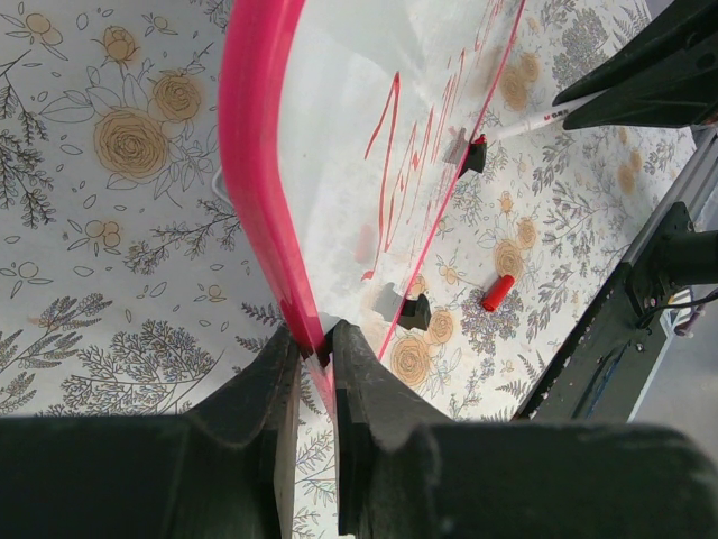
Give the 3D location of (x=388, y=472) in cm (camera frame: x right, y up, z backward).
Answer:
(0.3, -1.9, -4.5)

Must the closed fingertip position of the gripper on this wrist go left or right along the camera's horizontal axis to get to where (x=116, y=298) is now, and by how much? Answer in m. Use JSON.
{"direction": "left", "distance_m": 0.116}

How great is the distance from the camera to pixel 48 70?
9.24 inches

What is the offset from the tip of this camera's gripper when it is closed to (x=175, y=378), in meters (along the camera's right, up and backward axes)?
(-0.089, -0.040, -0.110)

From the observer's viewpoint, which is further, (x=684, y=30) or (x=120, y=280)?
(x=684, y=30)

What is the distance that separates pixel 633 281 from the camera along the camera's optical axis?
0.57 meters

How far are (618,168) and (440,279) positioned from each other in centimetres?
33.9

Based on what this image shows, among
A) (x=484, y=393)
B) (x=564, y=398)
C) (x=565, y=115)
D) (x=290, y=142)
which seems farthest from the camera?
(x=564, y=398)

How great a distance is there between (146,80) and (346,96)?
22.0 cm

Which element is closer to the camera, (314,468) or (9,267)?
(9,267)

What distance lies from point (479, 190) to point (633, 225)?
281mm

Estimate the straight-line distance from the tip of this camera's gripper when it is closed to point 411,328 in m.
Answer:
0.20

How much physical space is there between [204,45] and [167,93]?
1.66 inches

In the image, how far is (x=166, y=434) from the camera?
0.110 feet

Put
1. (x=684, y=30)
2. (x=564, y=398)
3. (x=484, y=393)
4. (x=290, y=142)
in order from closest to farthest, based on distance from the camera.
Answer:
(x=290, y=142)
(x=684, y=30)
(x=484, y=393)
(x=564, y=398)

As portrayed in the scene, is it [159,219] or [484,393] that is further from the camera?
[484,393]

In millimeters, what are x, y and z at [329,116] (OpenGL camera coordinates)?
(-6, 28, -89)

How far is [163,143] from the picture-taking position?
267mm

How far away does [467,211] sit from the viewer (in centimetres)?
41.8

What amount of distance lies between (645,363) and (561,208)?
0.733ft

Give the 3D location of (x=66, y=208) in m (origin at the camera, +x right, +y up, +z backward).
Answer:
(-0.148, 0.031, -0.234)

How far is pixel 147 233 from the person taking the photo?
25.7 centimetres

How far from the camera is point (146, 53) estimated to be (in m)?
0.27

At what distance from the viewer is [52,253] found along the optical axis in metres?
0.23

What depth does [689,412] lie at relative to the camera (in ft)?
2.08

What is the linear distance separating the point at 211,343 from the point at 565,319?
365 mm

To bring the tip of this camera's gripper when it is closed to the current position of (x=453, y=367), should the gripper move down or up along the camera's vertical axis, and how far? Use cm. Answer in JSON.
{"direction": "down", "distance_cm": 5.8}
